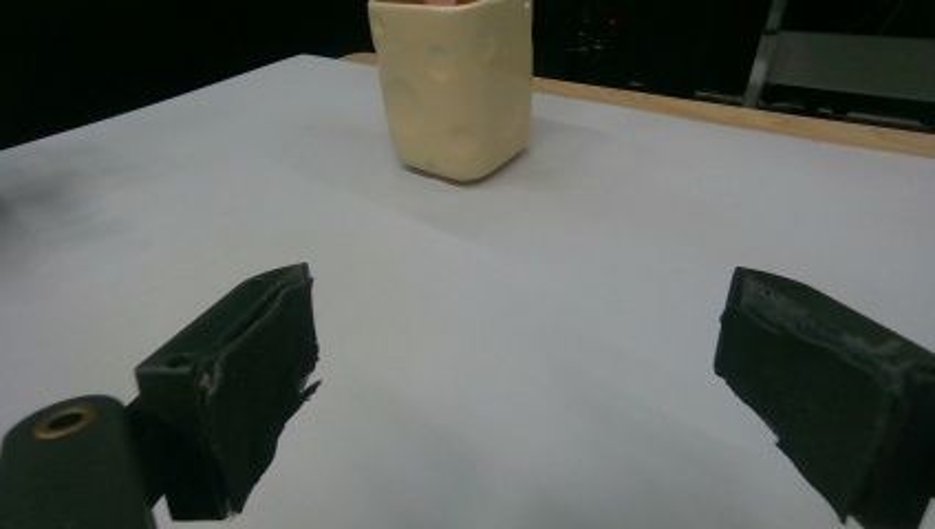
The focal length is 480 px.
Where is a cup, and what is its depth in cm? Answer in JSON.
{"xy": [453, 49], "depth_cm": 26.8}
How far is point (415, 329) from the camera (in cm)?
22.5
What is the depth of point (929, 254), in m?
0.236
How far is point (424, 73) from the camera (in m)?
0.285
